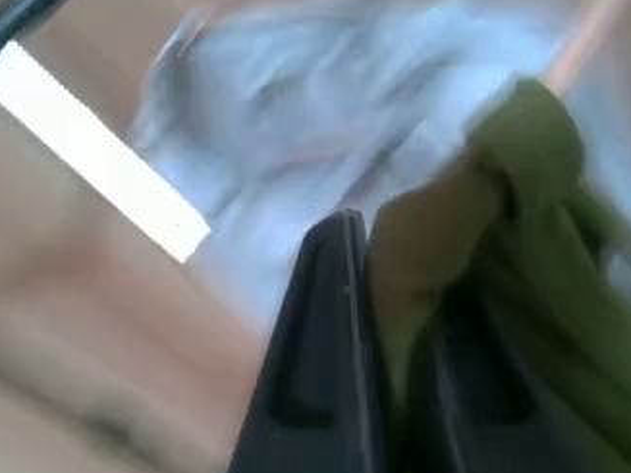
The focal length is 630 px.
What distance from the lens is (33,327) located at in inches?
27.05

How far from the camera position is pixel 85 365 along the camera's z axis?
0.734 m

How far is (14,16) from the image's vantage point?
39.8 cm

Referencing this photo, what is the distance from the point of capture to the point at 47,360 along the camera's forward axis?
70.9 centimetres
